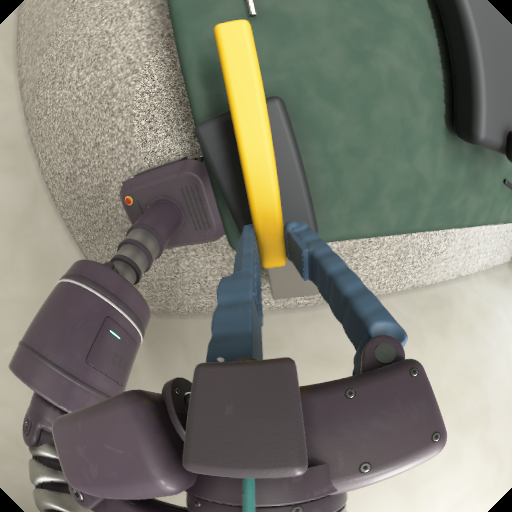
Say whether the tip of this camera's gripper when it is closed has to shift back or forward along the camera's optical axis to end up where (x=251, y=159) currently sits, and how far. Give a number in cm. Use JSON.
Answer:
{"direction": "back", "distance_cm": 6.3}

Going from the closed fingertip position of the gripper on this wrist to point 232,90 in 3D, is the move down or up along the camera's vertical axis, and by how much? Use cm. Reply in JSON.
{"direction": "up", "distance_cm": 9.6}

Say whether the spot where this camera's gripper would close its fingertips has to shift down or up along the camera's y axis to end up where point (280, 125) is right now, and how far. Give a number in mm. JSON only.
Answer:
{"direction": "up", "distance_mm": 113}

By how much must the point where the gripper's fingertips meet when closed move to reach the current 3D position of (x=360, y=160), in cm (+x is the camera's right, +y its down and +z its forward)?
(13.1, -10.5, 1.8)

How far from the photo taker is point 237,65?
9.7 cm

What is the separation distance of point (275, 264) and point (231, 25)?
8.14 inches

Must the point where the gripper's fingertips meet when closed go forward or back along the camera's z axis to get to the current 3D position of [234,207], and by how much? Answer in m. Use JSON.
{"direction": "forward", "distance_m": 0.034}

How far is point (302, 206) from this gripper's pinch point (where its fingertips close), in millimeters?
73

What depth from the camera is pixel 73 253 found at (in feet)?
4.00

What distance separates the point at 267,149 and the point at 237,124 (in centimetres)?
2.8

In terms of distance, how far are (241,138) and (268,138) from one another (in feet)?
0.06

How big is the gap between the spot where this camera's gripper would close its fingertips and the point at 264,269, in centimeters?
113.9

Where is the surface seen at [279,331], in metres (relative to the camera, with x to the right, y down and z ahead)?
(0.170, 0.545, 1.429)

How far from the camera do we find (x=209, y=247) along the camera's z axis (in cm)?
124.2

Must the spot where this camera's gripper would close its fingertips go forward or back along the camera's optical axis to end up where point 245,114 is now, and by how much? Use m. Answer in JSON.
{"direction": "back", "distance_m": 0.083}

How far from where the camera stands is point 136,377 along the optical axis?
1236 mm

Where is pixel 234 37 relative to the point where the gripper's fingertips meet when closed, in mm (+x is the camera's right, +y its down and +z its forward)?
(-16, -129, -120)

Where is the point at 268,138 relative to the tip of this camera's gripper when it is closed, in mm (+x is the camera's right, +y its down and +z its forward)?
(7, -67, -72)

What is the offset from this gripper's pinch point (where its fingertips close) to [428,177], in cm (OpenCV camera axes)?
(25.5, -10.1, 1.6)

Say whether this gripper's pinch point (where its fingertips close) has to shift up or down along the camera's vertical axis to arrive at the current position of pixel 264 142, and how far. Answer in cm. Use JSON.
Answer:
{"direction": "up", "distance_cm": 6.4}
